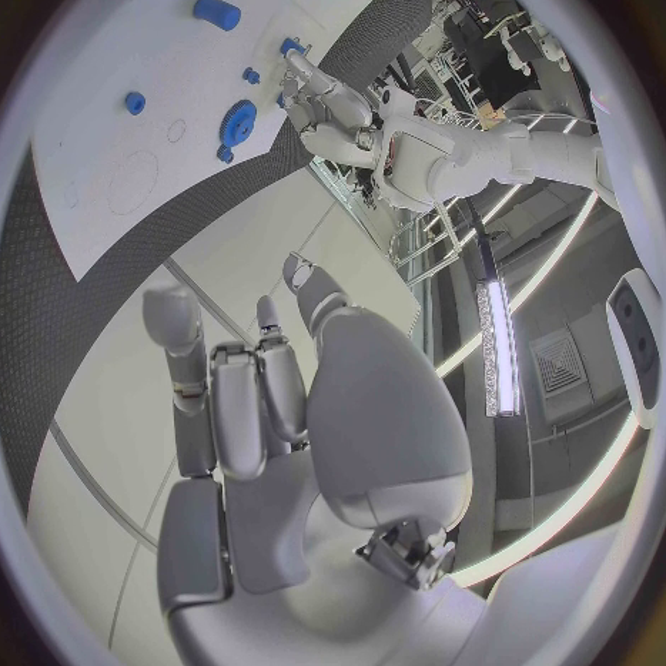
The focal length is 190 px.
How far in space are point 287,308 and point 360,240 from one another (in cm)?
71.2

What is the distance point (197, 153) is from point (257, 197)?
3.607 ft

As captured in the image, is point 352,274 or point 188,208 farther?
point 352,274

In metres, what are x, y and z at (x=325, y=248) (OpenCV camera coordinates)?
(-0.048, -0.479, 1.317)

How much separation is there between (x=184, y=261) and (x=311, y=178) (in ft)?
3.350

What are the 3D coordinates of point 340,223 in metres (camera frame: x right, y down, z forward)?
(0.058, -0.663, 1.361)

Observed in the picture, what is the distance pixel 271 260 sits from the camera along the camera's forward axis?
44.47 inches

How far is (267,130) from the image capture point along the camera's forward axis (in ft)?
0.899

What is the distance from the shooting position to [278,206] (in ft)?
3.827

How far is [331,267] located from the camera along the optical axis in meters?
1.319

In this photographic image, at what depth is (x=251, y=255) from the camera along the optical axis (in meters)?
1.066

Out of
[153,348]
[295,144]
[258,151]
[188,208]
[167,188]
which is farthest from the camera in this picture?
[153,348]

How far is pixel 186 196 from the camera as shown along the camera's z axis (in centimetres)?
21.5

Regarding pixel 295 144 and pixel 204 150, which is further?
pixel 295 144

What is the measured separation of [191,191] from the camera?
0.222 meters

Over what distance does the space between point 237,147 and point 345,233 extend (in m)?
1.213

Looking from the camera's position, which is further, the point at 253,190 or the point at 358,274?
the point at 358,274

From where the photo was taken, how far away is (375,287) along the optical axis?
1447 mm

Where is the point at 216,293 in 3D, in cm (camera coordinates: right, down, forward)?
(-64.6, -18.0, 93.5)

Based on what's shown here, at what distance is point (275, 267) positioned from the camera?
3.744 feet

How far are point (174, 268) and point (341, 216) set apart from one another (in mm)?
1163

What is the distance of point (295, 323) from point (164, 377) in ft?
2.774

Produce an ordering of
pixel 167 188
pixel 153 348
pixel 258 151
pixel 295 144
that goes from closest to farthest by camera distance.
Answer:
1. pixel 167 188
2. pixel 258 151
3. pixel 295 144
4. pixel 153 348
